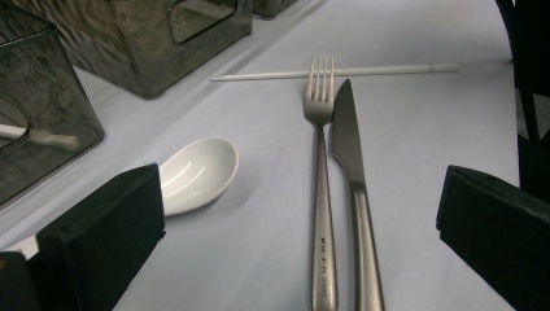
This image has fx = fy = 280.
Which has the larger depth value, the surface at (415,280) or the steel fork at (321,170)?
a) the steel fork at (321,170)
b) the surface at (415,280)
a)
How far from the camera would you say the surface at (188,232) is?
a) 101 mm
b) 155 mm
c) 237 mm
b)
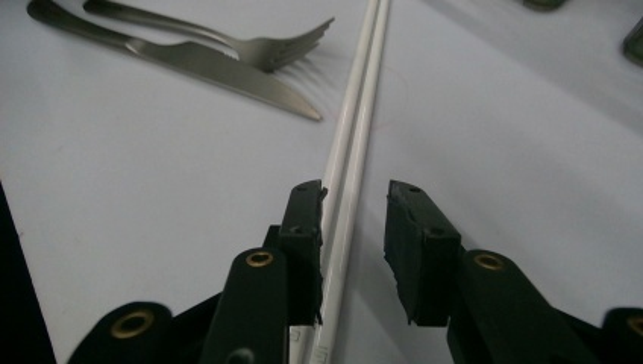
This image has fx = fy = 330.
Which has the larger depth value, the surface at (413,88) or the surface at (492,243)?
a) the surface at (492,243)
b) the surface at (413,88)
b)
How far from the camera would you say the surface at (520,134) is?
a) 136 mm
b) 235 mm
a)
